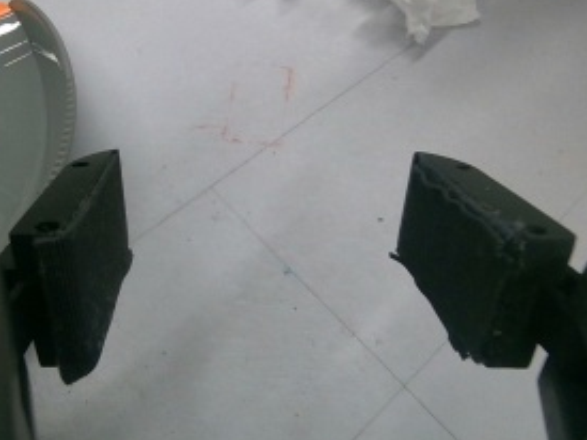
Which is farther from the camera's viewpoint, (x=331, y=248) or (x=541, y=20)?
(x=541, y=20)

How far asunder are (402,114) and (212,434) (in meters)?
0.140

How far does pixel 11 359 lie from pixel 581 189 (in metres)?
0.196

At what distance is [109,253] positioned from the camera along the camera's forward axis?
9.4 centimetres

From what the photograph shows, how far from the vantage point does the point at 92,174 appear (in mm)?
91

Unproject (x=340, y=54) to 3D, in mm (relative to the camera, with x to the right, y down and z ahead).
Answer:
(20, -73, 209)

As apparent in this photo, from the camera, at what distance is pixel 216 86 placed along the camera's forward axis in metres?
0.193

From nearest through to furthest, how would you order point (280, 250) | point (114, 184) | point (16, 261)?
point (16, 261) → point (114, 184) → point (280, 250)

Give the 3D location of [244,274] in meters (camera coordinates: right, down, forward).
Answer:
(-0.017, 0.018, 0.155)

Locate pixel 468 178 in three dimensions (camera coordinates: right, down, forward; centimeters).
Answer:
(3.5, -0.8, 9.9)

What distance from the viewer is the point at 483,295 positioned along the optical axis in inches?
3.42

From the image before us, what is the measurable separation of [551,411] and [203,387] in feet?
0.301

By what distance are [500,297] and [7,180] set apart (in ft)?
0.530

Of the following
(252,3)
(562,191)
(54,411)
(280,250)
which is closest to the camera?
(54,411)

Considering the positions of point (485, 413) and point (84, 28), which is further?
point (84, 28)

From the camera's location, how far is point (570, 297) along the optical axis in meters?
0.079

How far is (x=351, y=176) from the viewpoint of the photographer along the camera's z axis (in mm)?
179

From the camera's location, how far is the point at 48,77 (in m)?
0.179

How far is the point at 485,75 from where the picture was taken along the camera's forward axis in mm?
210

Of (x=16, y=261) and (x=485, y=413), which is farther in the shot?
(x=485, y=413)

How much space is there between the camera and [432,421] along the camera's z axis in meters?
0.140

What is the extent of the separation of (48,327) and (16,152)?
118 mm

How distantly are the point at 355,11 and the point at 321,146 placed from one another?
0.267 feet
